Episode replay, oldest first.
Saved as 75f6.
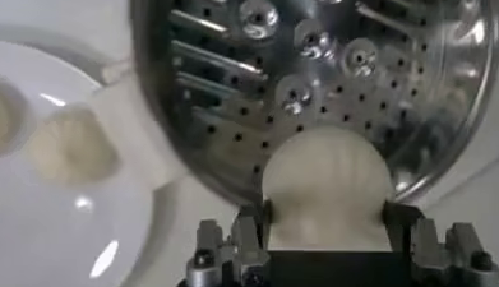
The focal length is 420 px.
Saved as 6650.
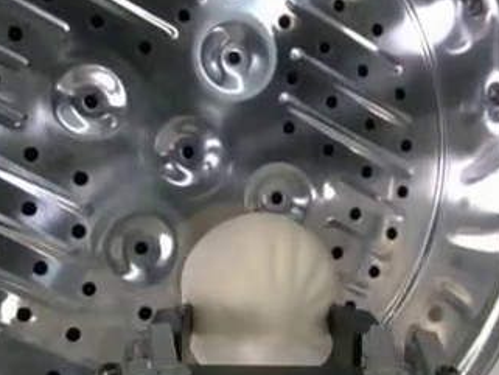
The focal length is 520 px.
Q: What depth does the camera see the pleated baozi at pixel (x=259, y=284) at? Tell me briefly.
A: It's about 0.226 metres away.
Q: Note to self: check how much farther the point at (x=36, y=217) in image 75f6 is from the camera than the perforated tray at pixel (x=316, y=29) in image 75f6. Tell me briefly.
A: It's 0.109 metres farther away.
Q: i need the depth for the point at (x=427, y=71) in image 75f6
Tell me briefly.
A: 0.401 metres or so.
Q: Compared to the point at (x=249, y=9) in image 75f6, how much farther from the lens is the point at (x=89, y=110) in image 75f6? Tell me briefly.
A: 0.110 metres.
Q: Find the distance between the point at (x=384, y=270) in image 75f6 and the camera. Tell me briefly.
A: It's 0.154 metres away.
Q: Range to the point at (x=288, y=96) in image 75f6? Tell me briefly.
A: That's 0.377 metres.
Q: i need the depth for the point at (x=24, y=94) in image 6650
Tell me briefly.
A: Looks like 0.233 metres.
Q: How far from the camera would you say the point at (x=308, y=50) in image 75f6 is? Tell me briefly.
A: 0.374 metres from the camera.
